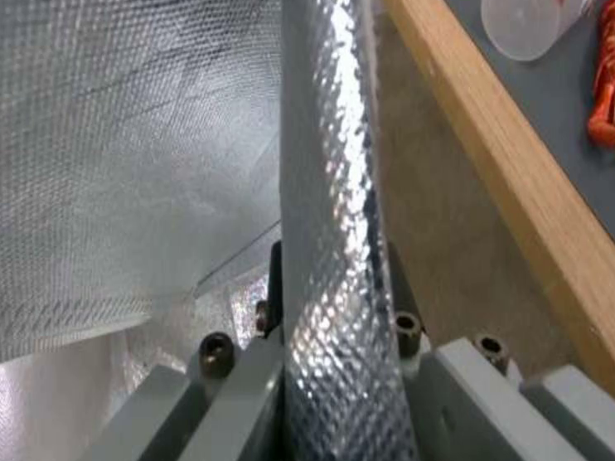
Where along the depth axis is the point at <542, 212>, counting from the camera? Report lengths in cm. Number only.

23.6

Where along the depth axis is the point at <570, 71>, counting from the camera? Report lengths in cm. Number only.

29.1

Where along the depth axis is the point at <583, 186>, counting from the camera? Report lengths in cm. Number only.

24.3

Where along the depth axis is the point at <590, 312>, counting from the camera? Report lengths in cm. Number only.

20.6

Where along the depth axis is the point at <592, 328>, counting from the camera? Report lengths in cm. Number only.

20.3

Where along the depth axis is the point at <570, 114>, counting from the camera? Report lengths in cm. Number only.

27.2

